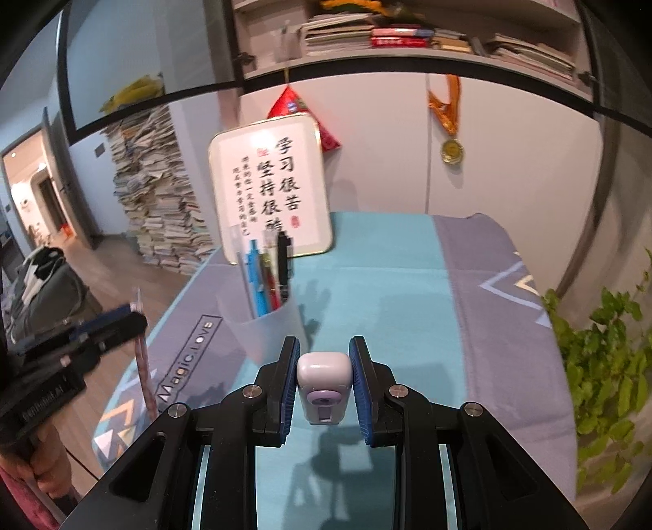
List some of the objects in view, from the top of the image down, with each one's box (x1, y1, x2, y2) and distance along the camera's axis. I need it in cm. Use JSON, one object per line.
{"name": "gold medal", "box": [428, 74, 464, 165], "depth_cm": 49.2}
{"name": "red triangular pouch", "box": [267, 84, 341, 152], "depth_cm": 49.3}
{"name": "stacked paper pile", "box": [105, 106, 214, 274], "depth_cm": 98.7}
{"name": "white calligraphy sign", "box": [209, 113, 332, 263], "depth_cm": 38.1}
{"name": "black pen", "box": [277, 231, 291, 305], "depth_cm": 21.2}
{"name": "blue pen", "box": [247, 240, 269, 317], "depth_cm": 24.0}
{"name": "translucent plastic pen cup", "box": [220, 296, 308, 366], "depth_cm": 21.7}

